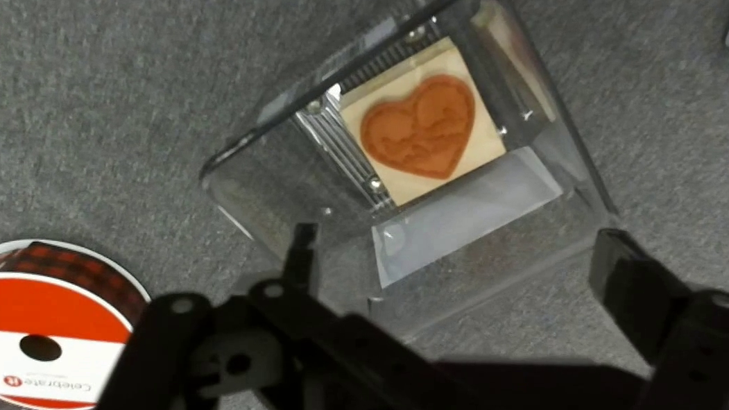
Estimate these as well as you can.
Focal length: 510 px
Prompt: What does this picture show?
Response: A black gripper is above a clear plastic container holding a wooden block with an orange-brown heart on it and a translucent white strip, with a spool of plaid ribbon nearby on a grey surface.

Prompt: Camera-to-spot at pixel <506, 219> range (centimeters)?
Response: roughly 26.0 cm

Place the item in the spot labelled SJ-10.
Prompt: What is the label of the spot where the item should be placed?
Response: The item should go in the spot labelled SJ-10.

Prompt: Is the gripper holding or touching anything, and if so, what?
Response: It doesn't appear to be holding anything.

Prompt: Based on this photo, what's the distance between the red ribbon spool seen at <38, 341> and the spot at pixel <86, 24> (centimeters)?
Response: roughly 16.3 cm

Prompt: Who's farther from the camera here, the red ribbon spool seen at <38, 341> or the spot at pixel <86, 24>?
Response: the red ribbon spool seen at <38, 341>

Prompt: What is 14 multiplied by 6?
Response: 14 multiplied by 6 is 84.

